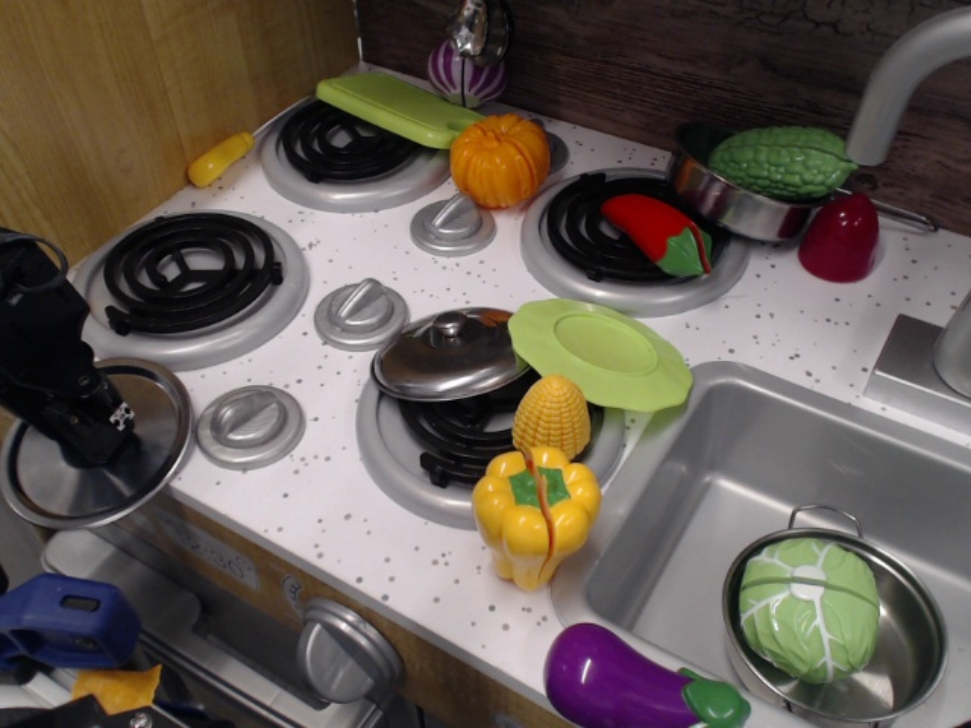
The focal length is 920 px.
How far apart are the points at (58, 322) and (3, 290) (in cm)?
3.6
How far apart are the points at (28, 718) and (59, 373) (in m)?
0.174
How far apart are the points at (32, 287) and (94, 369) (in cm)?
4.2
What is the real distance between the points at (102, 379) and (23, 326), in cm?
4.0
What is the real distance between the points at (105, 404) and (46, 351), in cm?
3.6
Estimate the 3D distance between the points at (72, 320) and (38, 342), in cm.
1.9
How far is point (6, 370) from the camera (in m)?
0.396
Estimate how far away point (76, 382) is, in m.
0.395
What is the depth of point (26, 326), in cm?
39.3
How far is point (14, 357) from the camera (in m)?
0.392
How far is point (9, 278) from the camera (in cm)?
38.0
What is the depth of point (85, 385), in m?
0.393
